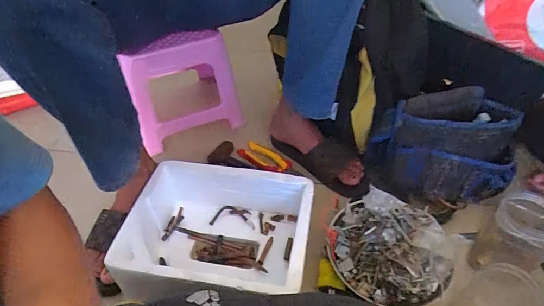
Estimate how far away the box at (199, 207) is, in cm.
63.0
